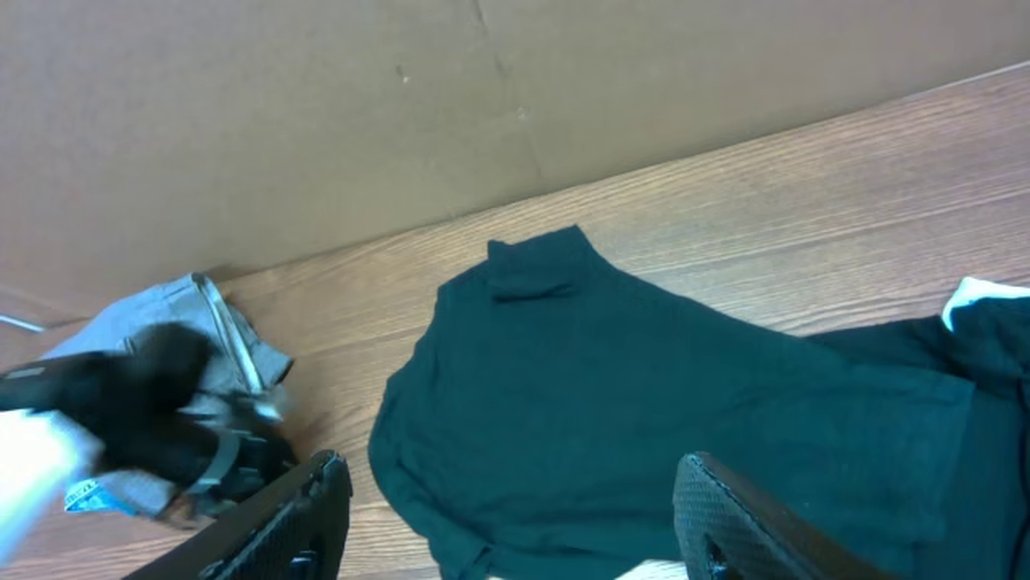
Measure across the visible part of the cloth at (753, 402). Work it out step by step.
Actual size: about 60.4 cm
Edge pixels: (383, 402), (969, 402)
Size in pixels = 969 - 383 = 586 px
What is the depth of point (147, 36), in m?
0.478
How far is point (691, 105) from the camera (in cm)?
64.1
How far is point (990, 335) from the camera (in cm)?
48.3
